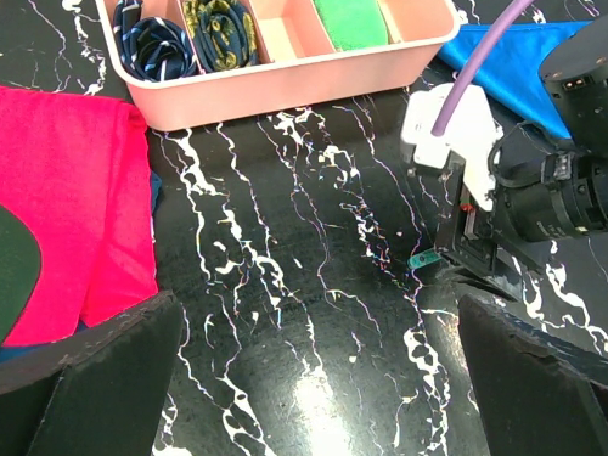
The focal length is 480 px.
The spot at (569, 252) is farther from the camera than the spot at (597, 155) by 0.212 m.
The camera sees the spot at (314, 50) at a depth of 0.456 m.
The picture puts the spot at (604, 274) at a depth of 0.467 m.
